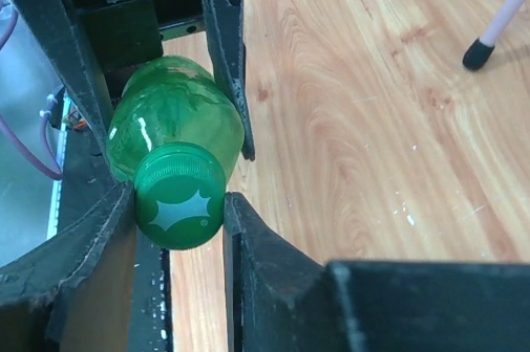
**Question:** Which side edge of the image, left or right, would the green bottle at pixel <176, 127> reach first if pushed sideways along the shortest route out?
**Answer:** Left

**Question:** Which way should the gripper drift, right or left, to steer clear of the green bottle at pixel <176, 127>?
**Answer:** Right

**Question:** Taking x to grow rightward, would the offset dx = x_centre - x_object for the green cap at pixel <179, 176> be negative or positive?
**Answer:** Positive

**Question:** After mirroring the image top-to-bottom, is the green cap at pixel <179, 176> on the right or left side?
**Answer:** Left

